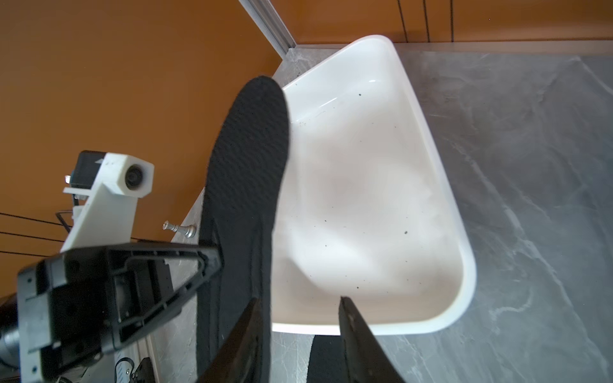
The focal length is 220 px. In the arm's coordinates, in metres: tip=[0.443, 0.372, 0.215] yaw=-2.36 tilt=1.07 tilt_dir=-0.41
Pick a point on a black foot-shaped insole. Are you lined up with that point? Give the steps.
Black foot-shaped insole: at (247, 161)
Going straight down, the gripper lands at: (390, 310)
Offset right in the picture ≈ -0.061 m
Offset up in the picture ≈ 0.102 m
Picture right, in the arm's axes = (cos(yaw), sin(yaw)) = (cos(-2.36), sin(-2.36)) = (-0.710, -0.704)
Picture up, in the arm's axes = (-sin(yaw), cos(yaw)) = (0.704, -0.710)
Move = offset right · picture right + offset up · picture up = -0.061 · (-0.710, -0.704) + 0.102 · (0.704, -0.710) = (0.115, -0.029) m
New position = tip + move = (0.443, 0.372) + (0.115, -0.029) = (0.558, 0.343) m
Length of the move = √(0.115² + (-0.029)²) = 0.119 m
Lined up (within 0.02 m)? 0.119 ≥ 0.02, so no
